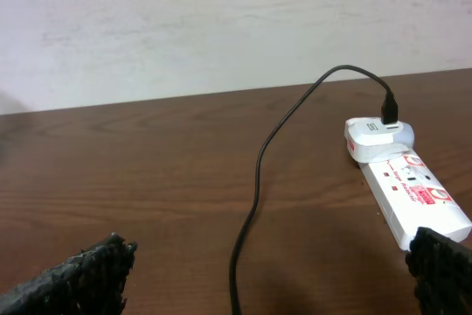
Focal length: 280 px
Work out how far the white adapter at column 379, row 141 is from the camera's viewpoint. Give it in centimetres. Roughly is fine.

Around 31 centimeters

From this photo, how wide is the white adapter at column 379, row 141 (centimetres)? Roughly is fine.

Around 5 centimeters

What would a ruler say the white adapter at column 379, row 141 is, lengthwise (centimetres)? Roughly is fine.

Around 7 centimeters

